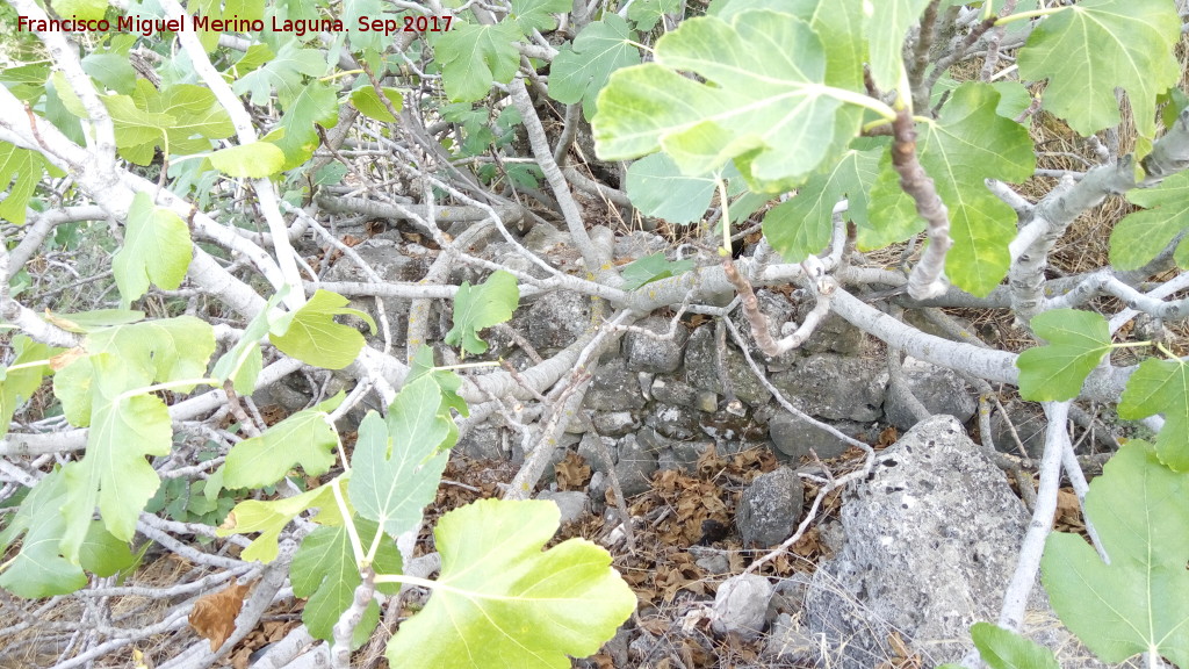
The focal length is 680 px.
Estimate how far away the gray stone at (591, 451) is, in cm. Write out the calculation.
Endpoints: (577, 447), (615, 459)
Real span ≈ 19.2 cm
Span in the image = sqrt((615 - 577)^2 + (459 - 447)^2) = 40 px
Distance = focal length * real span / span in the image = 680 * 19.2 / 40 = 326.4 cm
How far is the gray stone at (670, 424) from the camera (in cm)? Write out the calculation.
Endpoints: (646, 419), (701, 432)
Real span ≈ 26.1 cm
Span in the image = sqrt((701 - 646)^2 + (432 - 419)^2) = 57 px
Distance = focal length * real span / span in the image = 680 * 26.1 / 57 = 311.4 cm
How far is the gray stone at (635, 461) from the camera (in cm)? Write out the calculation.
Endpoints: (629, 433), (629, 496)
Real span ≈ 29.1 cm
Span in the image = 496 - 433 = 63 px
Distance = focal length * real span / span in the image = 680 * 29.1 / 63 = 314.1 cm
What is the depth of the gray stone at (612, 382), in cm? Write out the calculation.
Endpoints: (585, 401), (646, 401)
Real span ≈ 28.1 cm
Span in the image = 646 - 585 = 61 px
Distance = focal length * real span / span in the image = 680 * 28.1 / 61 = 313.2 cm
